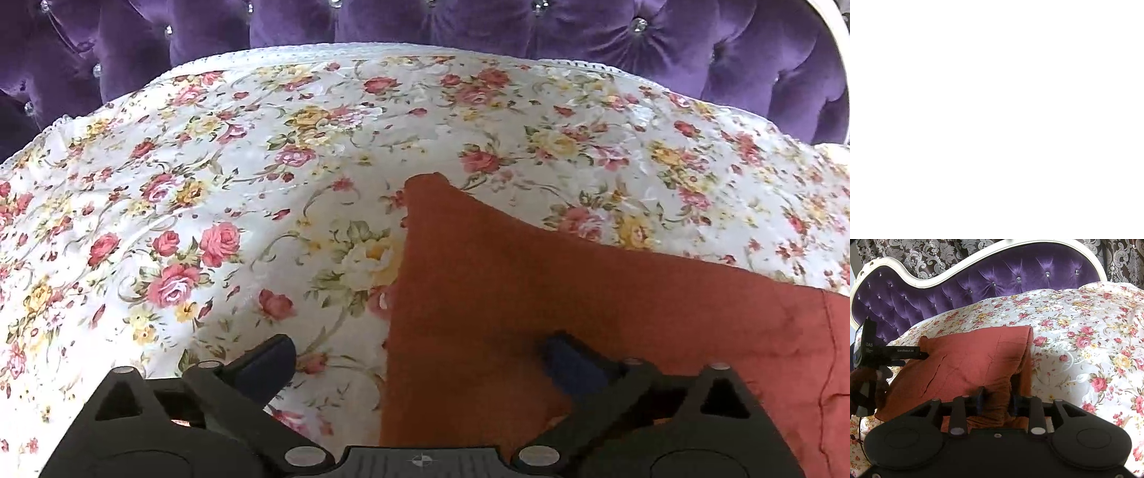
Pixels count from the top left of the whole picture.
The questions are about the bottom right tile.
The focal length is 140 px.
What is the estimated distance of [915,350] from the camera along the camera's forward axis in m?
0.226

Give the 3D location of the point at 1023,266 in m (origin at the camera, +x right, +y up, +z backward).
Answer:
(0.077, 0.291, -0.350)

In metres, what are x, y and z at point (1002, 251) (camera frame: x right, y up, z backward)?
(0.015, 0.361, -0.347)

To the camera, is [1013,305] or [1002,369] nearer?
[1002,369]

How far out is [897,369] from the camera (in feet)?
1.023

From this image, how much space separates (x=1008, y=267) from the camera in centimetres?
36.2

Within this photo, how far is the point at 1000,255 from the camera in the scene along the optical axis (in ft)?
1.154

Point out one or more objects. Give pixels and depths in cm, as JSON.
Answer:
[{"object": "rust-orange pants", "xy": [969, 364], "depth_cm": 17.5}, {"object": "floral bedspread", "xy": [1079, 334], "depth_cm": 19.2}]

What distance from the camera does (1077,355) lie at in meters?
0.167

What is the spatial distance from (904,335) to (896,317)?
14.9 centimetres

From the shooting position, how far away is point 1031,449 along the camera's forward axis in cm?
4.6

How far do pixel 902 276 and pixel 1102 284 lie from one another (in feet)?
2.778

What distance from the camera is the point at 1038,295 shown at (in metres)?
0.353

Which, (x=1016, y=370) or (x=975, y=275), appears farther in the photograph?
(x=975, y=275)

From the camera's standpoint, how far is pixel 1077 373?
0.491 feet

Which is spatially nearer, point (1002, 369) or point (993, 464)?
point (993, 464)

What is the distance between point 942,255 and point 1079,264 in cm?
57.3

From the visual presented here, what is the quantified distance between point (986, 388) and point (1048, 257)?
16.49 inches
